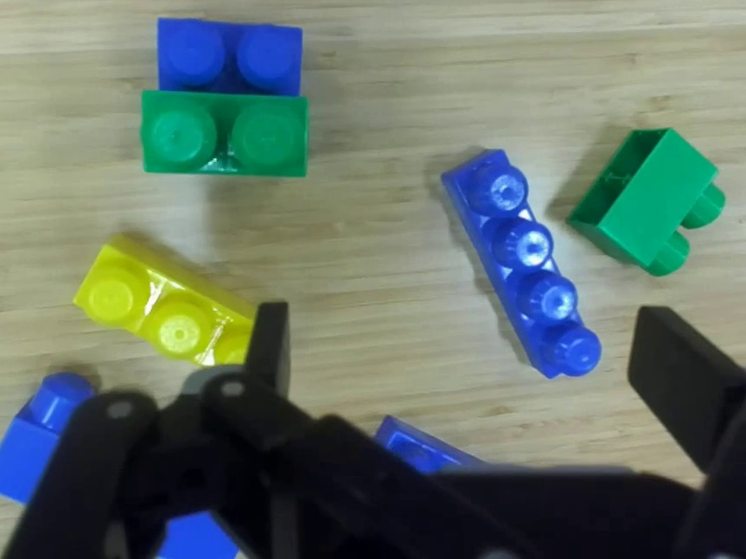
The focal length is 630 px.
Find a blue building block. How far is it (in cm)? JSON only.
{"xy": [487, 184], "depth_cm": 30.6}
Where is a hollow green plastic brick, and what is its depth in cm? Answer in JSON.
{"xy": [655, 194], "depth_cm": 33.4}
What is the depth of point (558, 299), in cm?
32.6
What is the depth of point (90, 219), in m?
0.313
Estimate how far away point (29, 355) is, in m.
0.321
